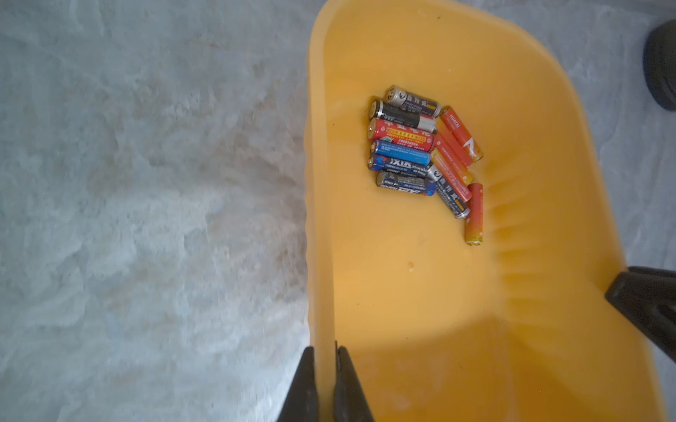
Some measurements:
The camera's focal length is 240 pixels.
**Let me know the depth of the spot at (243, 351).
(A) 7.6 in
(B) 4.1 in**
A

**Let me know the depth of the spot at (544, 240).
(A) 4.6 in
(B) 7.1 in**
B

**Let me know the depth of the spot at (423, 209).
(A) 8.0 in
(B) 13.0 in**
A

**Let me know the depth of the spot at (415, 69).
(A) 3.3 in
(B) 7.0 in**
B

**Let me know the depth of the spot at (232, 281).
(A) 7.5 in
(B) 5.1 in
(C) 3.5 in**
A

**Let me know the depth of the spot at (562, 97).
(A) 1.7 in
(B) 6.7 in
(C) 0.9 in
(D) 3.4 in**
B

